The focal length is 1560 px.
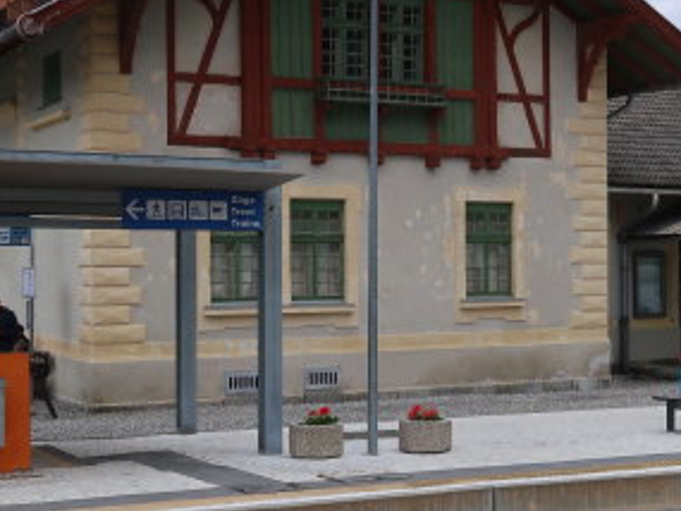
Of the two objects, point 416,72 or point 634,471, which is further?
point 416,72

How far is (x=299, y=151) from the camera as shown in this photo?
859 inches

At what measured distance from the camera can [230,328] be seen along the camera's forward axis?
70.0 feet

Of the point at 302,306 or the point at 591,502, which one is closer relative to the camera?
the point at 591,502

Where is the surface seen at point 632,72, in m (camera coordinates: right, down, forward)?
(4.73, -2.98, 25.04)

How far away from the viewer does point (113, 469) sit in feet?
45.9

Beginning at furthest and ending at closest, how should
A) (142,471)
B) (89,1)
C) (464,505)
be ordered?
(89,1)
(142,471)
(464,505)

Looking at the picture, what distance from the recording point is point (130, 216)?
1417 cm

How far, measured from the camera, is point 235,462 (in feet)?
47.3

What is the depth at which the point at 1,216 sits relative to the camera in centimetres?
1523

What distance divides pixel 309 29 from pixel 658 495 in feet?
37.5

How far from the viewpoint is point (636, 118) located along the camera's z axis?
28972 mm

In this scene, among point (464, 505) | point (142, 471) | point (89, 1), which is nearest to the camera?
point (464, 505)

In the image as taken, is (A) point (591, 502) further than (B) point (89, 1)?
No

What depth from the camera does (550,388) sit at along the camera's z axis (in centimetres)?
2316

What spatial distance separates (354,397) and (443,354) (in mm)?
1494

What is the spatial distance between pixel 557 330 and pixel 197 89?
259 inches

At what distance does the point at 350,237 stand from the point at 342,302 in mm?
918

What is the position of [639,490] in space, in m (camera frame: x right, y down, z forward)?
(2.33, 1.84, 12.00)

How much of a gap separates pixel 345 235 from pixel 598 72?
5.02 metres

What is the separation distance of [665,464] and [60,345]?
36.1 ft

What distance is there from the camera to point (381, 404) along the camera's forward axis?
834 inches

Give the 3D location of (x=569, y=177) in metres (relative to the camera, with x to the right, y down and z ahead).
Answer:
(3.50, -1.19, 23.62)
